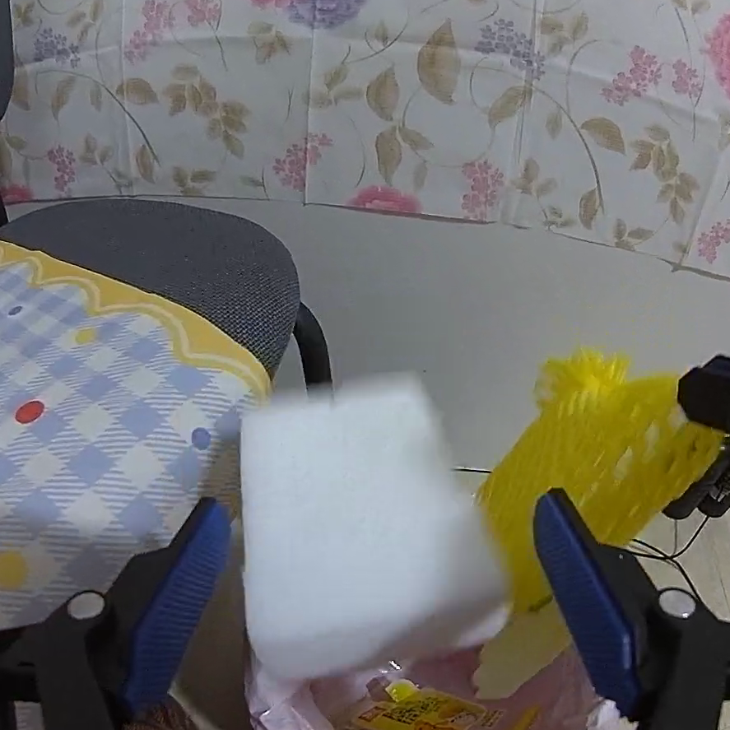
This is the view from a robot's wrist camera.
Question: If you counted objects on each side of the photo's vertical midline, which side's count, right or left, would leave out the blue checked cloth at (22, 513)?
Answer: right

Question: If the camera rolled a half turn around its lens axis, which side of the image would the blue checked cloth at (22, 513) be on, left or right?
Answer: right

